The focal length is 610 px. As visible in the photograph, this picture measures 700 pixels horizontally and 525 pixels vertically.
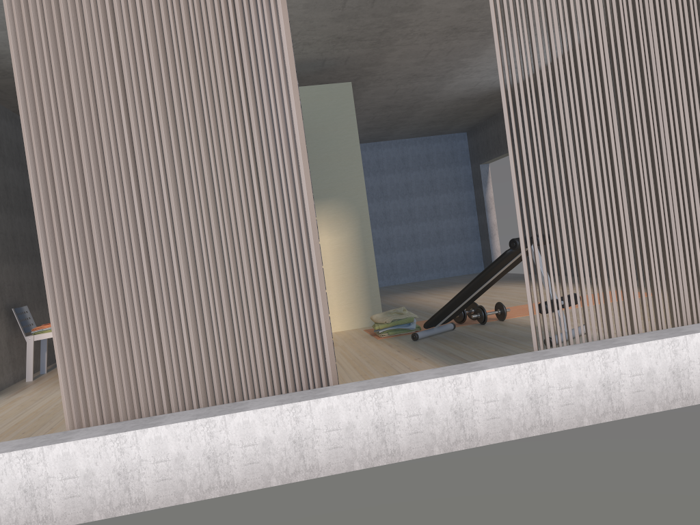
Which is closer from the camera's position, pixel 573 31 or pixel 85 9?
pixel 85 9

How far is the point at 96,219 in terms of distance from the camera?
8.12ft

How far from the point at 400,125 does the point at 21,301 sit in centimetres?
649

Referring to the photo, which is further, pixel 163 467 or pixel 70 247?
pixel 70 247

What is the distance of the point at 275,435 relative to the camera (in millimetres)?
2378

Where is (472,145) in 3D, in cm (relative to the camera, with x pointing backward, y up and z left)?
(-1168, 226, -236)

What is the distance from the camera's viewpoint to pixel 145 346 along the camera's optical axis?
252 cm

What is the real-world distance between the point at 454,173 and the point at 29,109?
1006 centimetres

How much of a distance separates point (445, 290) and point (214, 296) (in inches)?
269

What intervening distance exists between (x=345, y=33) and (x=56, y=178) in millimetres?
3706

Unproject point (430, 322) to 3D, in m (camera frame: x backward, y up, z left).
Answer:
(-4.94, -0.49, -0.65)

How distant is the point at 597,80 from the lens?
281 centimetres

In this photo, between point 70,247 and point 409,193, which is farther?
point 409,193

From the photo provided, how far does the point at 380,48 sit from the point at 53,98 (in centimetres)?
417

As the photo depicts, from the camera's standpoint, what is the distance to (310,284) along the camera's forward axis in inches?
103

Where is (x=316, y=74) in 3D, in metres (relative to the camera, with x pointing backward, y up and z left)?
(-6.64, 2.06, 0.36)

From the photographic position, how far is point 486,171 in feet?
37.7

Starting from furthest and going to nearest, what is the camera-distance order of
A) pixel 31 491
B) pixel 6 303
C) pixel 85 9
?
pixel 6 303 > pixel 85 9 > pixel 31 491

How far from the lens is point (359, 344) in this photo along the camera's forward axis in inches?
204

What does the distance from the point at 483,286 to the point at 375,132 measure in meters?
6.42

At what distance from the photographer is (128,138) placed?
2490mm

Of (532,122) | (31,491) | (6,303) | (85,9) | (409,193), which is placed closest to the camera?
(31,491)

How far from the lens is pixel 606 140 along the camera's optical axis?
282 cm
